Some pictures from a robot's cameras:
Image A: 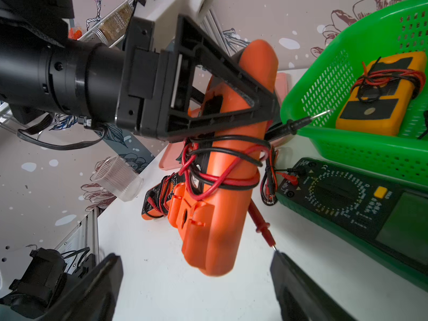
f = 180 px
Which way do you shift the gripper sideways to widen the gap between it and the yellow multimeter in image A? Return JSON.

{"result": "left"}

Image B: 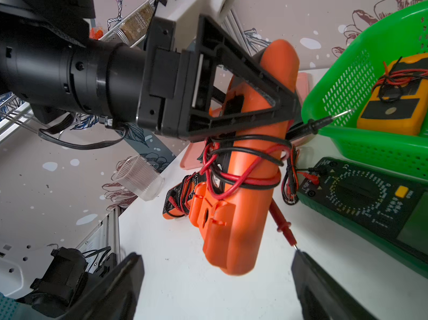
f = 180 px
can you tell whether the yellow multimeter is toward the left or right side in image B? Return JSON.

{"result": "right"}

